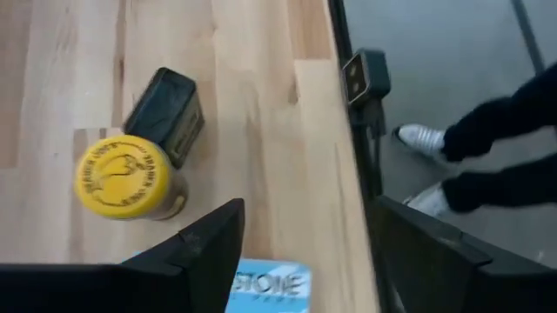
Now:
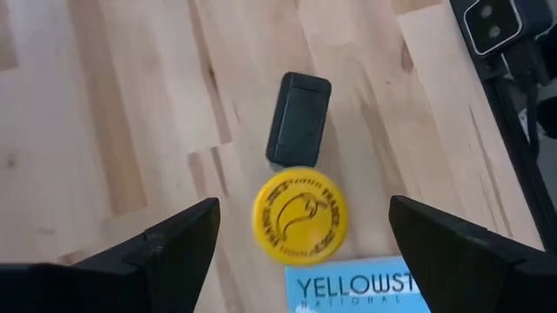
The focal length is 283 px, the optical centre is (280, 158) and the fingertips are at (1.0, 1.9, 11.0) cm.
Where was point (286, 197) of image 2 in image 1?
[112, 154]
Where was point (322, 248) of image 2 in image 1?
[130, 203]
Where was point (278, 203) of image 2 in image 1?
[104, 158]
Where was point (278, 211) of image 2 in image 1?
[102, 165]
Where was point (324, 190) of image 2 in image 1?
[147, 156]
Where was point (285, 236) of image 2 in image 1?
[101, 187]
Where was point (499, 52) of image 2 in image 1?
[362, 105]
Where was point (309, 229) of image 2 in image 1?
[122, 184]
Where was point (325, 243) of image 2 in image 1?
[134, 200]
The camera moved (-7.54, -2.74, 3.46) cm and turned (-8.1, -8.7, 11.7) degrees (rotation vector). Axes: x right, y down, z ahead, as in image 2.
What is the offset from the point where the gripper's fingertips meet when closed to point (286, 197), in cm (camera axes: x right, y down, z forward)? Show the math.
Match in image 1: (112, 154)
Lens distortion: small
Without the rotation = (112, 154) rotated by (8.1, 8.7, -11.7) degrees = (164, 143)
Shift in x = 164 - 286 = -122 px
Pixels from centre = 164 - 280 = -116 px
Depth = (focal length * move right - pixels from centre * move ahead) / shift = (283 * (-7.54) - (-116) * 3.46) / (-122) = (-2133.82 - (-401.36)) / (-122) = -1732.46 / (-122) = 14.2 cm
Right of the camera = (x - centre x) * depth / focal length = (286 - 280) * 14.2 / 283 = 0.3 cm
Down from the camera = (y - centre y) * depth / focal length = (197 - 158) * 14.2 / 283 = 2.0 cm
Offset = (right, down, depth) - fingertips = (0.3, 2.0, 14.2) - (1.0, 1.9, 11.0) = (-0.7, 0.1, 3.2) cm
Would the fingertips close on that exact spot? no
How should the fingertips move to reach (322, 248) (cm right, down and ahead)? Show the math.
Match in image 1: (130, 203)
Lens distortion: small
Without the rotation = (130, 203) rotated by (8.1, 8.7, -11.7) degrees = (190, 184)
Shift in x = 190 - 322 = -132 px
Pixels from centre = 190 - 280 = -90 px
Depth = (focal length * move right - pixels from centre * move ahead) / shift = (283 * (-7.54) - (-90) * 3.46) / (-132) = (-2133.82 - (-311.4)) / (-132) = -1822.42 / (-132) = 13.8 cm
Right of the camera = (x - centre x) * depth / focal length = (322 - 280) * 13.8 / 283 = 2.0 cm
Down from the camera = (y - centre y) * depth / focal length = (248 - 158) * 13.8 / 283 = 4.4 cm
Offset = (right, down, depth) - fingertips = (2.0, 4.4, 13.8) - (1.0, 1.9, 11.0) = (1.0, 2.5, 2.8) cm
Would the fingertips close on that exact spot? no
